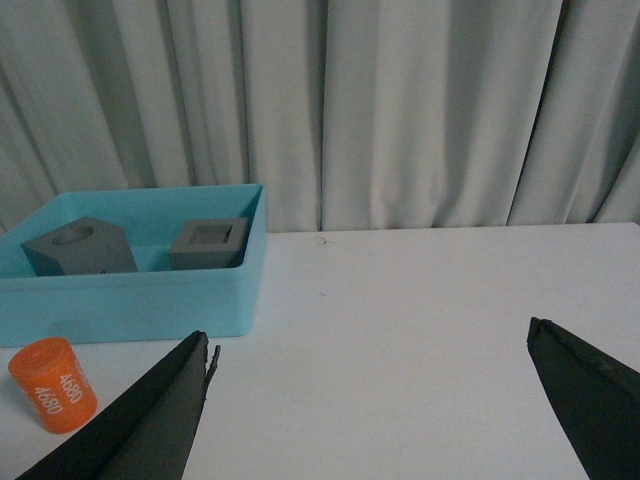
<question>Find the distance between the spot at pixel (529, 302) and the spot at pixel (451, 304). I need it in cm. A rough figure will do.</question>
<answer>10 cm</answer>
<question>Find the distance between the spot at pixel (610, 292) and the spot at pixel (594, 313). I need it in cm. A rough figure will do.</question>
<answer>6 cm</answer>
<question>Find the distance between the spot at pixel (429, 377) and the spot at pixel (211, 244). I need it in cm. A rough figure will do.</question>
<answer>30 cm</answer>
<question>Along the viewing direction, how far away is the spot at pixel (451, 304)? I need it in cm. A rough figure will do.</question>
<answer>53 cm</answer>
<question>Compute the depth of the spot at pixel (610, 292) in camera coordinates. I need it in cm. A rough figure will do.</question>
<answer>54 cm</answer>
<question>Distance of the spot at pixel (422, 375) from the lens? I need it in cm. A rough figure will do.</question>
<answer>43 cm</answer>
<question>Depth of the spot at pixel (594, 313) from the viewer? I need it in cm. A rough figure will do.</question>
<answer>51 cm</answer>
